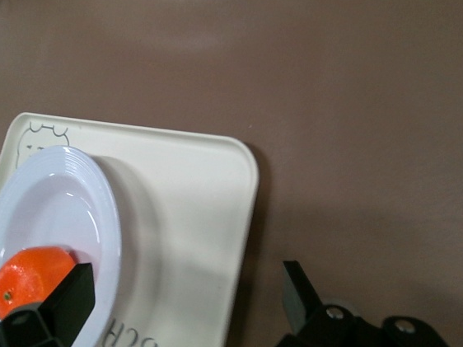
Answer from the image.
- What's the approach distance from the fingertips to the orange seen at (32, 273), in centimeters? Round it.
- Close to 11 cm.
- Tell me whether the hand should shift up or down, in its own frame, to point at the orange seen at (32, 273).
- Move down.
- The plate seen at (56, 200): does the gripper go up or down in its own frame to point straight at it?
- The gripper should go down.
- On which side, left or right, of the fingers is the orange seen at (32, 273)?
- I'd say left.
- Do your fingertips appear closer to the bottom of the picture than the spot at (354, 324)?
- No.
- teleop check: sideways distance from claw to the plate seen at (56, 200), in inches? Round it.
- Around 7 in left.
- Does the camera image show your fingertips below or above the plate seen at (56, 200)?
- In the camera image, the fingertips are below the plate seen at (56, 200).
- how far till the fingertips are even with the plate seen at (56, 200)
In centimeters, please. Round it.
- It's 21 cm.
